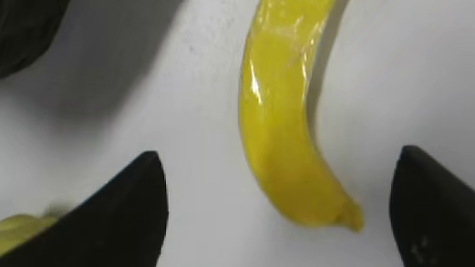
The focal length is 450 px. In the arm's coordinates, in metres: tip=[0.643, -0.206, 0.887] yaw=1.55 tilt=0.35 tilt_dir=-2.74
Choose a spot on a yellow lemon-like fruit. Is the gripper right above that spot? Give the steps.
Yellow lemon-like fruit: pixel (14, 233)
Spot straight below the gripper: (303, 131)
Offset right in the image ≈ -0.136 m
Offset up in the image ≈ -0.050 m
Image right, in the arm's axes = (cos(yaw), sin(yaw)) = (cos(1.55), sin(1.55)) = (0.021, 1.000)
Image up, in the arm's axes = (-sin(yaw), cos(yaw)) = (-1.000, 0.021)
Move = offset right × image right + offset up × image up = -0.136 × (0.021, 1.000) + (-0.050) × (-1.000, 0.021) = (0.047, -0.137) m
Target = tip + move = (0.643, -0.206) + (0.047, -0.137) = (0.690, -0.343) m
Distance to move = √(0.047² + (-0.137)²) = 0.145 m
Lined up (within 0.02 m)? 0.145 ≥ 0.02, so no
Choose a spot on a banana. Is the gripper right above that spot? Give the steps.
Banana: pixel (283, 93)
Spot straight below the gripper: (303, 131)
Offset right in the image ≈ -0.009 m
Offset up in the image ≈ 0.018 m
Image right, in the arm's axes = (cos(yaw), sin(yaw)) = (cos(1.55), sin(1.55)) = (0.021, 1.000)
Image up, in the arm's axes = (-sin(yaw), cos(yaw)) = (-1.000, 0.021)
Move = offset right × image right + offset up × image up = -0.009 × (0.021, 1.000) + 0.018 × (-1.000, 0.021) = (-0.018, -0.009) m
Target = tip + move = (0.643, -0.206) + (-0.018, -0.009) = (0.625, -0.215) m
Distance to move = √((-0.018)² + (-0.009)²) = 0.02012 m
Lined up (within 0.02 m)? 0.02012 ≥ 0.02, so no
